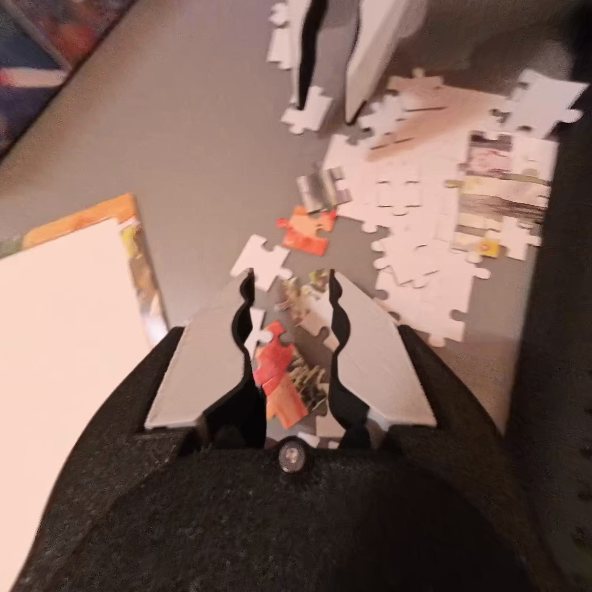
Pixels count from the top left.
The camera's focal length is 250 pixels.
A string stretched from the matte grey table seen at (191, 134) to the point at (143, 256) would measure 112 mm.
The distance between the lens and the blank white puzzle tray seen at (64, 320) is 181 mm.
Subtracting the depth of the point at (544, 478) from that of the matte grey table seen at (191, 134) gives 74 mm.
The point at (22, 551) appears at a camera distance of 152 mm.
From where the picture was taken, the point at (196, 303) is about 180 mm away.
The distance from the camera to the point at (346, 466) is 50 mm.
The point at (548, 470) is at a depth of 135 mm.
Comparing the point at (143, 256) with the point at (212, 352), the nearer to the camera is the point at (212, 352).
